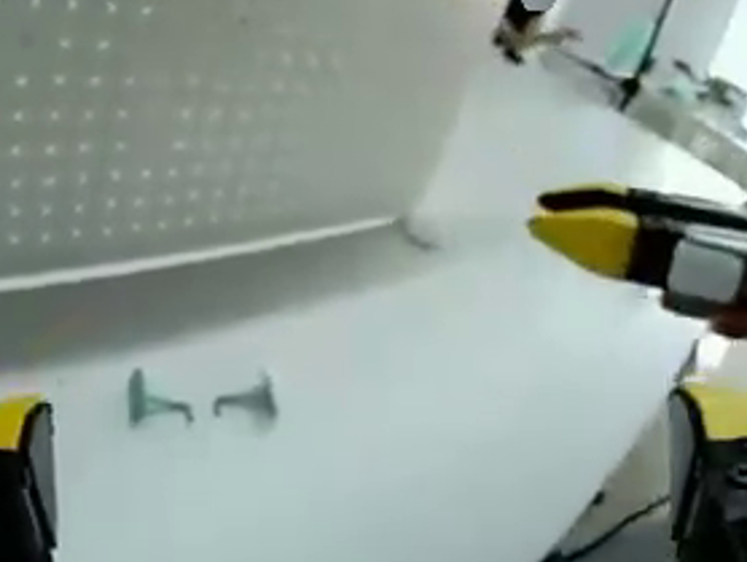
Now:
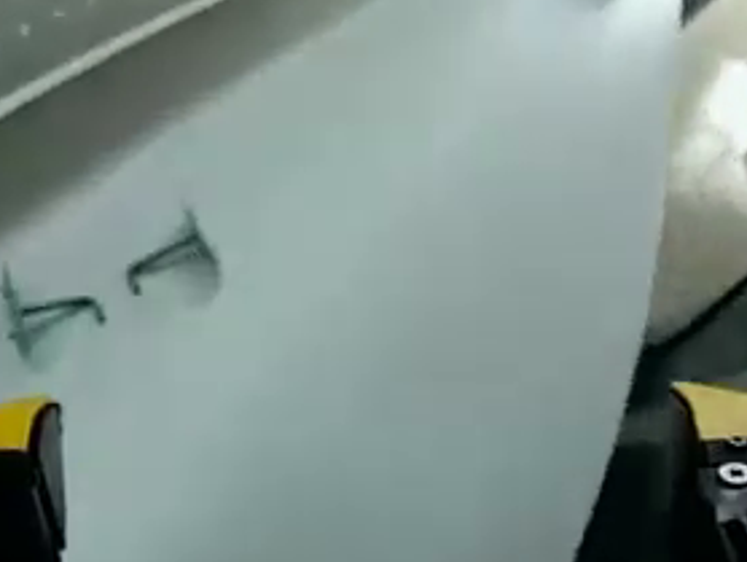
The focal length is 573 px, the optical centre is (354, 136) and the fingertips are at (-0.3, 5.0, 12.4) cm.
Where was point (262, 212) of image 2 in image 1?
[316, 394]
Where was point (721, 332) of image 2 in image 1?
[608, 550]
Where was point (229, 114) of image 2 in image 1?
[312, 322]
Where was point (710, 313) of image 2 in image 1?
[606, 537]
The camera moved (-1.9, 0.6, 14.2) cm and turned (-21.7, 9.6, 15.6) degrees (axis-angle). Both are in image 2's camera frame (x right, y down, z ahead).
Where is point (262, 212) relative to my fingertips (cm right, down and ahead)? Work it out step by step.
In image 1: (316, 394)
Lens distortion: too large to triangulate
Depth: about 29.6 cm
Right of the camera: about -4.9 cm
Down from the camera: about 4.0 cm
Offset = (right, down, depth) - fingertips = (-4.9, 4.0, 29.6) - (-0.3, 5.0, 12.4) = (-4.6, -1.0, 17.2) cm
Between the fingers? no
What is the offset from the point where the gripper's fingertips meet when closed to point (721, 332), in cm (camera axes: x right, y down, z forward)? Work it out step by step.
In image 1: (608, 550)
Lens distortion: too large to triangulate
Depth: about 23.5 cm
Right of the camera: about 18.6 cm
Down from the camera: about 9.9 cm
Offset = (right, down, depth) - fingertips = (18.6, 9.9, 23.5) - (-0.3, 5.0, 12.4) = (18.9, 4.9, 11.1) cm
Between the fingers? no
